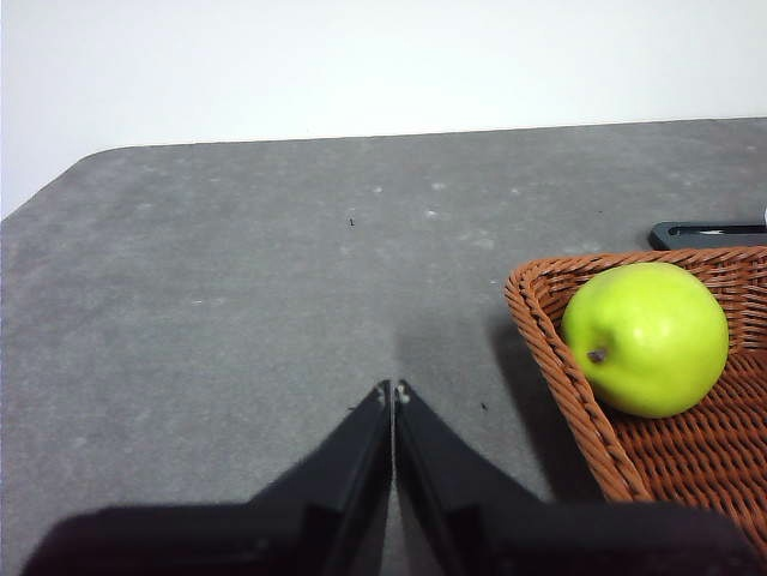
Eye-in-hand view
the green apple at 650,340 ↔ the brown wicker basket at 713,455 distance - 0.068 metres.
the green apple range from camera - 0.234 metres.
